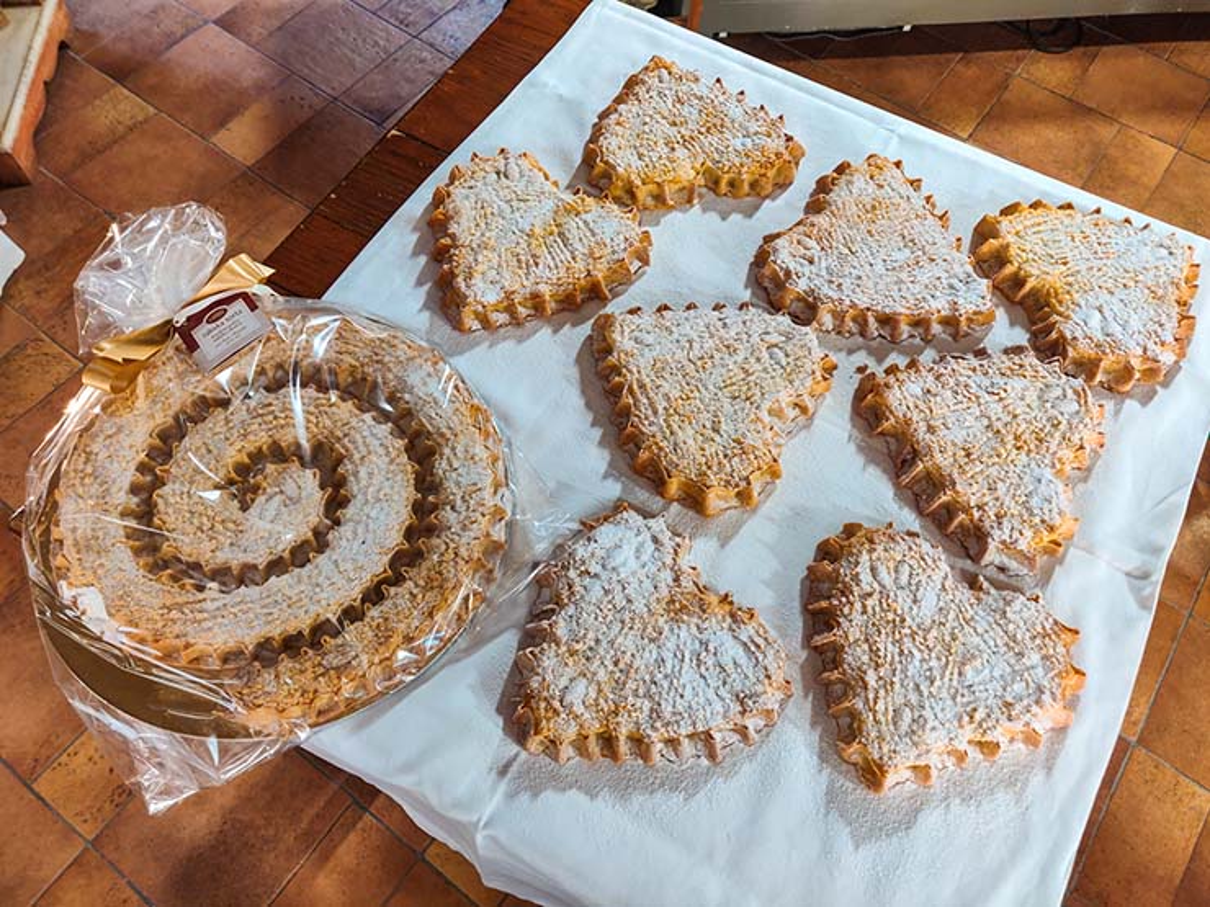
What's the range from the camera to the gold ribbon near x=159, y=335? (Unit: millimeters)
887
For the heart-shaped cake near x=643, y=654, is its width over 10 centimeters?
yep
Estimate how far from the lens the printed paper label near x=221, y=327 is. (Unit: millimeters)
886
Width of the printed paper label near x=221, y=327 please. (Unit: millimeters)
61
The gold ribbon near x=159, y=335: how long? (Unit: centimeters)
14.9
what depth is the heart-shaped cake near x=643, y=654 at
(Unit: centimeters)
85.6
